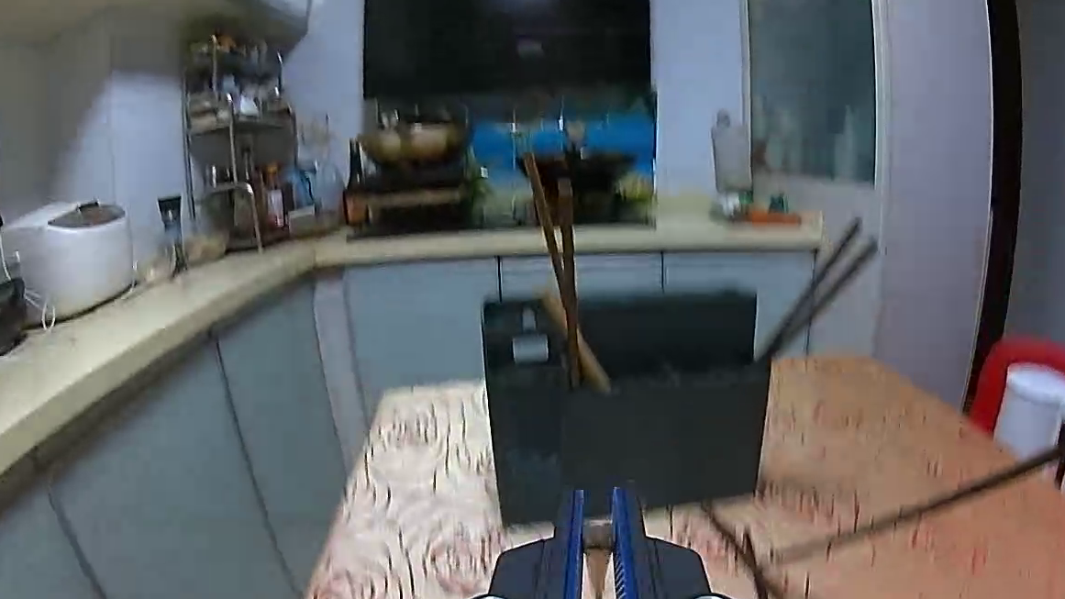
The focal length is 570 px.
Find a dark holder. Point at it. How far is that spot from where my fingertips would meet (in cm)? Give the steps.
Where the fingertips would meet: pixel (588, 512), depth: about 13.1 cm
Dark holder: pixel (680, 420), depth: about 40.9 cm
Forward = object depth - fingertip depth = 40.9 - 13.1 = 27.8 cm
Right of the fingertips: about 6.6 cm
Down from the fingertips: about 0.6 cm
Straight-line distance = sqrt(forward^2 + right^2 + down^2) = sqrt(27.8^2 + 6.6^2 + 0.6^2) = 28.6 cm
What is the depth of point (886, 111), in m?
0.91
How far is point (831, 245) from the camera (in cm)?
121.4
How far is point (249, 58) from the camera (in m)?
1.20
